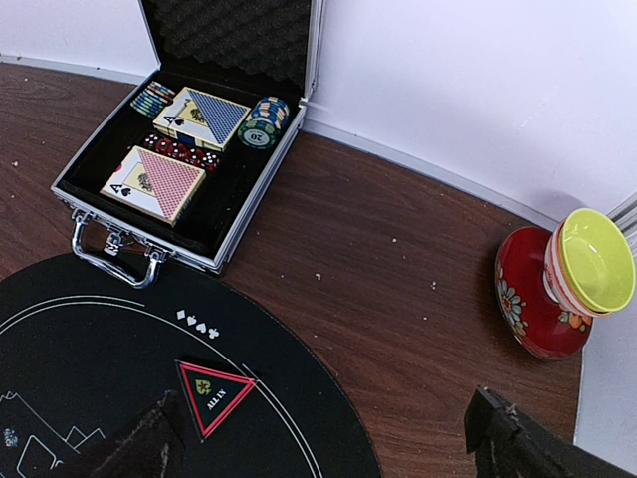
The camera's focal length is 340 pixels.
What's the approach-axis offset to the yellow-green cup at pixel (557, 289) from the fingertips?
16.9cm
Ignoring left-right and up-down, how far ahead of the fingers along the approach axis is the open silver case at pixel (139, 231)?
17.6cm
left or right of the jaws: the yellow-green cup at pixel (557, 289)
Right
Figure out whether the open silver case at pixel (139, 231) lies left or right of the hand.
Left
